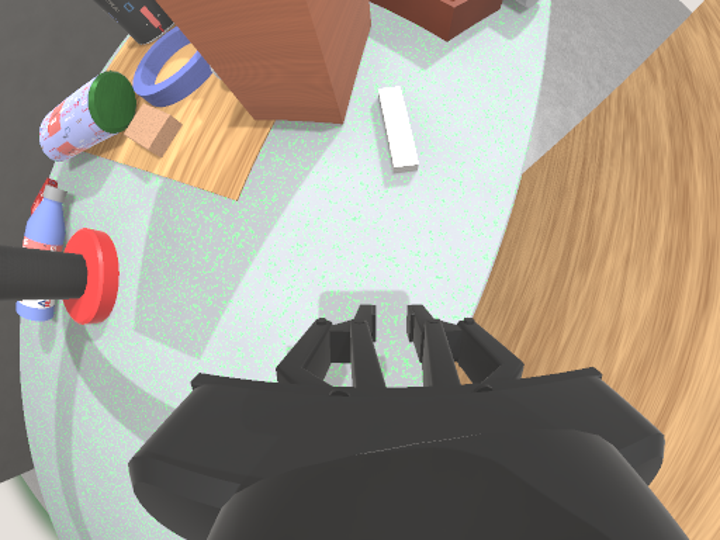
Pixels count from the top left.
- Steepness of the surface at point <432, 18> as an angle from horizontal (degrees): 90
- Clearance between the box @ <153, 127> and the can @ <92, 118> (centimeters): 1.7
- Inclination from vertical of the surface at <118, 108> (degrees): 0
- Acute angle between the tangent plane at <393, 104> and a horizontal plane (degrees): 0
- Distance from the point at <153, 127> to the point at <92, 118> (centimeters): 7.1
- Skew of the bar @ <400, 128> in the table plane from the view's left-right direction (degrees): 82
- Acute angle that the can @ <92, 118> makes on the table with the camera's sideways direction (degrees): 1
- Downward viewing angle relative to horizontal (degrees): 84
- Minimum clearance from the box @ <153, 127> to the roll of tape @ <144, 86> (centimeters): 0.6
